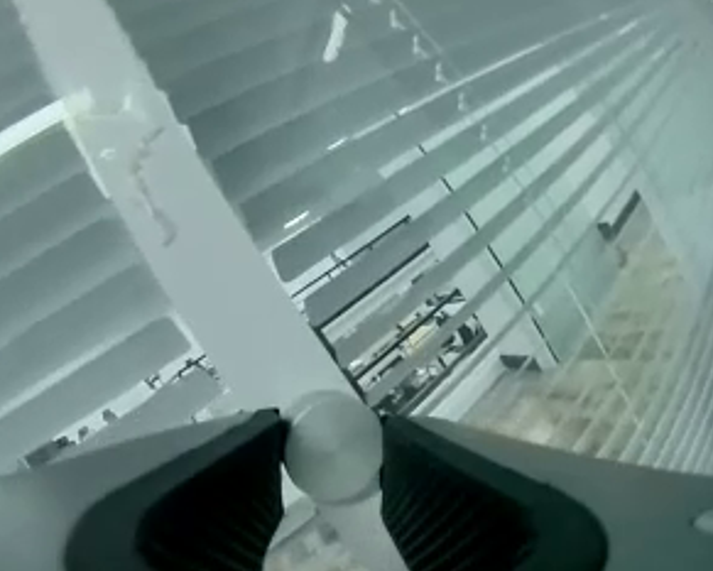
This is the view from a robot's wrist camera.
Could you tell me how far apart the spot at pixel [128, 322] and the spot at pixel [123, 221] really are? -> 0.035 m.
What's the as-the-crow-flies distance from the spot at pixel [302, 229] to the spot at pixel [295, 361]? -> 0.058 m.
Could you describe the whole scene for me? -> A gripper's two dark fingers close in on a pale, round-ended object at the bottom of the view. Behind it are rows of light slats, like window blinds, seen at a steep tilt. Through the gaps there are glass panels, a patchy tan floor and what looks like a cluttered room.
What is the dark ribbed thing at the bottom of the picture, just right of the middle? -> It looks like one of the gripper's fingers, with a ridged dark pad.
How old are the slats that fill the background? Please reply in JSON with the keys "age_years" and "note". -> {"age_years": null, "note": "The photo can't tell how old the slats are."}
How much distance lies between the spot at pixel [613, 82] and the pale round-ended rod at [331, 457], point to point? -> 0.360 m.
